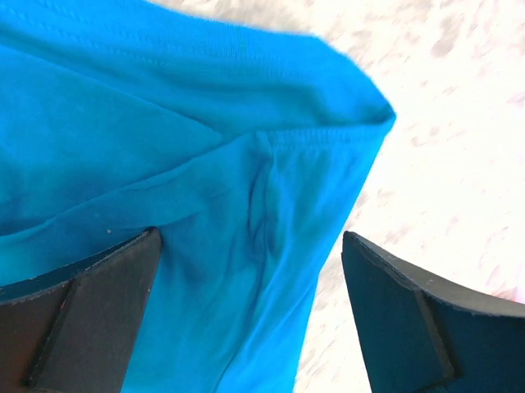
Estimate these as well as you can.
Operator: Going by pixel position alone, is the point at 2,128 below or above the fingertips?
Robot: above
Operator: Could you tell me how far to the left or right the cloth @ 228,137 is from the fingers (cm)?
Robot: 1.1 cm left
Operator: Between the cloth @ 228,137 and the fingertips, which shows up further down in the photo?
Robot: the fingertips
